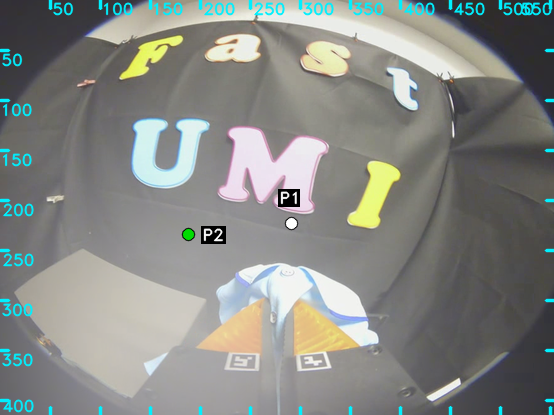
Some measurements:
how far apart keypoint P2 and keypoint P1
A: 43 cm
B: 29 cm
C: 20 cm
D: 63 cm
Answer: A
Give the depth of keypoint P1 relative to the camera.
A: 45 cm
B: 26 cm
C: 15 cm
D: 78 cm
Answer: D
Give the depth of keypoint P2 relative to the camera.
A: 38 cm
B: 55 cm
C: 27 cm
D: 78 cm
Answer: D
